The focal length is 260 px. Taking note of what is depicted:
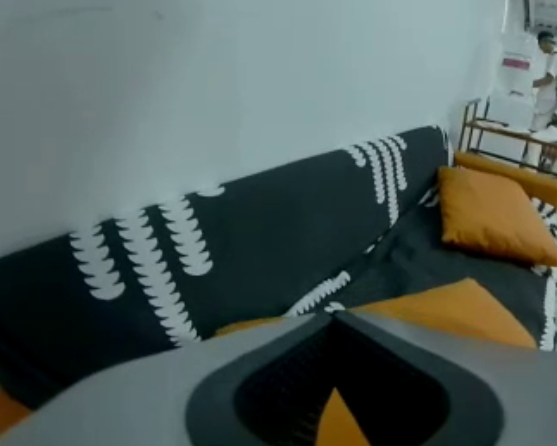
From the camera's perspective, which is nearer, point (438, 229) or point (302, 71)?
point (302, 71)

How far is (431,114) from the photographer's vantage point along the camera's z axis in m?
0.97

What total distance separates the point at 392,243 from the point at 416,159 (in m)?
0.35

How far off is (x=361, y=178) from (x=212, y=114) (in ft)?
1.32

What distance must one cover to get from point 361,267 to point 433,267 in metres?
0.19

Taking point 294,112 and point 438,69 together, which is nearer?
point 294,112

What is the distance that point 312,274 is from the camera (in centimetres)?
57.6

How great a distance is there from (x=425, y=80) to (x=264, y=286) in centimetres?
95.4

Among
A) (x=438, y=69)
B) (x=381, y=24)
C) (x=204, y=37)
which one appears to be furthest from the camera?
(x=438, y=69)

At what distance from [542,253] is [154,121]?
958mm

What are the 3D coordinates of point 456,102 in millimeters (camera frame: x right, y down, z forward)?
(999, -673, 1155)

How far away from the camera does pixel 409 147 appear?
78.8 centimetres

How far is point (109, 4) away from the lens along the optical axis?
23.3 centimetres

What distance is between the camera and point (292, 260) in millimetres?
527

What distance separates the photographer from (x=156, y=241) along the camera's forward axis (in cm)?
36.6

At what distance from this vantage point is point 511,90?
1200 mm

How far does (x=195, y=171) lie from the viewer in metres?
0.42

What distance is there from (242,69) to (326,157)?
0.930ft

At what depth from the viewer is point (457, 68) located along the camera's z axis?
101.1 cm

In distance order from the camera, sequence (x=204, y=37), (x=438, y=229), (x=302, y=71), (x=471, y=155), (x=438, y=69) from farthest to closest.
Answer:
(x=471, y=155)
(x=438, y=69)
(x=438, y=229)
(x=302, y=71)
(x=204, y=37)

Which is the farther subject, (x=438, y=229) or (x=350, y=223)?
(x=438, y=229)

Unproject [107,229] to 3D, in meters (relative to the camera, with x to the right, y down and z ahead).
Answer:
(-0.236, 0.015, 0.339)

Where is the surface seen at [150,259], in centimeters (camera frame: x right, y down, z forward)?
(-18.0, 5.3, 36.1)
